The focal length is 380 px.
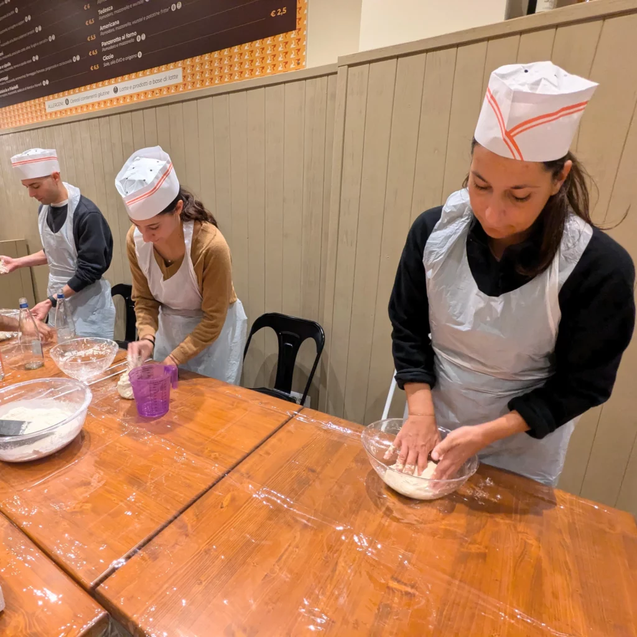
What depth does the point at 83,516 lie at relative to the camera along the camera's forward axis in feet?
2.60

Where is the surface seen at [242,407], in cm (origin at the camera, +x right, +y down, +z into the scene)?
(-25, 29, 122)

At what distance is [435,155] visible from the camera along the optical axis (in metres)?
1.59

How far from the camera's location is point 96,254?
2.16m

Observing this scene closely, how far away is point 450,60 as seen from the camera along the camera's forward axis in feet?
4.81

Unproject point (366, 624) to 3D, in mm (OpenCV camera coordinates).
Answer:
(76, 490, 605)

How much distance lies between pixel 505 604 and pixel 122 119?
321cm

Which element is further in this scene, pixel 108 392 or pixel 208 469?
pixel 108 392

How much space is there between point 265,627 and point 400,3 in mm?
2022

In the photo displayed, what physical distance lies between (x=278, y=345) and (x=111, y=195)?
186 cm

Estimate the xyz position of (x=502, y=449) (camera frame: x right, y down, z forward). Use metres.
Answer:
(0.52, 0.37, 1.06)

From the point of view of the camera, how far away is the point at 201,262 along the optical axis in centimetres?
143

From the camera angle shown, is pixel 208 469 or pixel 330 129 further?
pixel 330 129

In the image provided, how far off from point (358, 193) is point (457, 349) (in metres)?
1.03

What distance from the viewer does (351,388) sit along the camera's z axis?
208 cm

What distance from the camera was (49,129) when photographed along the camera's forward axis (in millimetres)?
3170

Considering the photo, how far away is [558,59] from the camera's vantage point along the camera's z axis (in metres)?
1.32

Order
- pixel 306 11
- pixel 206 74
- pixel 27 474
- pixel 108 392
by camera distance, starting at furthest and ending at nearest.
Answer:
pixel 206 74, pixel 306 11, pixel 108 392, pixel 27 474

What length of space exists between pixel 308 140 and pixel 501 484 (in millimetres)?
1742

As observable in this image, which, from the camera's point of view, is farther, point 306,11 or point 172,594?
point 306,11

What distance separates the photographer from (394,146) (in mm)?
1666

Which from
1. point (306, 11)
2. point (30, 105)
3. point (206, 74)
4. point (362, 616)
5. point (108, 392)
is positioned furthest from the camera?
point (30, 105)

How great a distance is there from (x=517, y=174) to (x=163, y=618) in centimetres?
99
